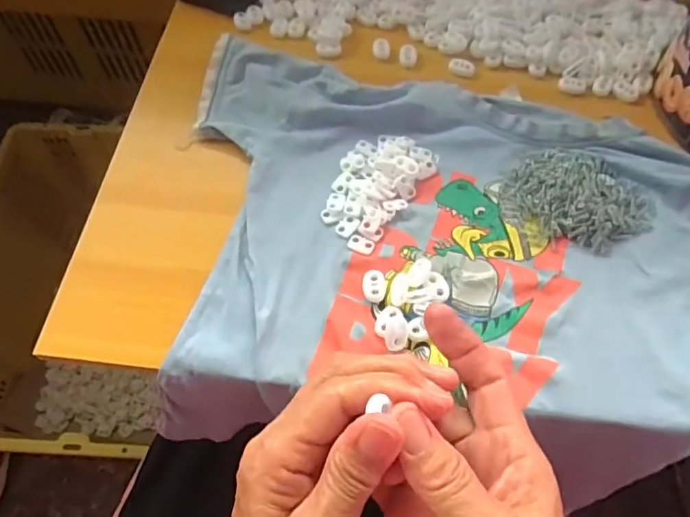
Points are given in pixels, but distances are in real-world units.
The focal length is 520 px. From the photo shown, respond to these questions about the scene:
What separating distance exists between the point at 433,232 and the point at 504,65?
0.184 metres

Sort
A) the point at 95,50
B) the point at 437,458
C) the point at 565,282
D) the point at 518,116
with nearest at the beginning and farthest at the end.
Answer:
the point at 437,458
the point at 565,282
the point at 518,116
the point at 95,50

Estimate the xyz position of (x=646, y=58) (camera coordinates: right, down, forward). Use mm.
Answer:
(262, -174, 454)

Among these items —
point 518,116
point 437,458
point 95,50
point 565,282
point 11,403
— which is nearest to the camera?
point 437,458

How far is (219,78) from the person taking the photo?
0.445 meters

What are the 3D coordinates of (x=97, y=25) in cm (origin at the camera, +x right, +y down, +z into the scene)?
(-45.0, -42.5, 95.2)

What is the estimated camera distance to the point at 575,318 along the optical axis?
351 mm

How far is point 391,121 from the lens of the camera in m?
0.416

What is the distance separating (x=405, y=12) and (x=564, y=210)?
0.234m

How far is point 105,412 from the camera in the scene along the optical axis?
0.817 meters

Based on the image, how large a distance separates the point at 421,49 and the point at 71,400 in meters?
0.740

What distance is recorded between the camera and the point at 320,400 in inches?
8.69

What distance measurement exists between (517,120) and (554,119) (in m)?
0.028

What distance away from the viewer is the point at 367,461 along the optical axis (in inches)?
8.16

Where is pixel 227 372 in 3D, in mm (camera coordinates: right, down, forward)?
(-75, 73, 334)

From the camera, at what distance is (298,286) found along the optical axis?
1.184 feet

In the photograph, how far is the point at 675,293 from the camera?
357mm

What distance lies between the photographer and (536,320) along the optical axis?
34.7 cm

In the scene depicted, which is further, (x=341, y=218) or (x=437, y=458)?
(x=341, y=218)

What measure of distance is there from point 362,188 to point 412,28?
0.604 feet

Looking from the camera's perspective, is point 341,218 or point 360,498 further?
point 341,218

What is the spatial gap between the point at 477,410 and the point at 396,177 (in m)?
0.200

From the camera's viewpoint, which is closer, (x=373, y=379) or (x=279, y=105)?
(x=373, y=379)
